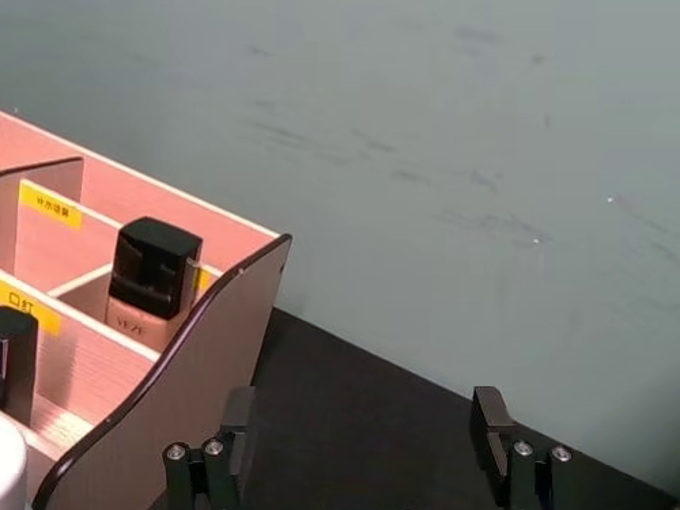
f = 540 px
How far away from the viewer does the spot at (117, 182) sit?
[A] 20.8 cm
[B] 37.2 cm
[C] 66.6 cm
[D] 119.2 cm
B
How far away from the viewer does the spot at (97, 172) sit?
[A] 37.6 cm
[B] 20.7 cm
A
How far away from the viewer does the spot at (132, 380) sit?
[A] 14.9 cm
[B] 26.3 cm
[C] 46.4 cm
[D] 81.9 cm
B
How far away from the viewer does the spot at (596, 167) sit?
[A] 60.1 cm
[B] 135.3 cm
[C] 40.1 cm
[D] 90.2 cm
C
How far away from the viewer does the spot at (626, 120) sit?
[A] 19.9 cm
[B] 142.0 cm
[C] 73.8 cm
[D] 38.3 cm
D
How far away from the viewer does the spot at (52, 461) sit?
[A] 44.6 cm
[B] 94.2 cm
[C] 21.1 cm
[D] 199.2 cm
C
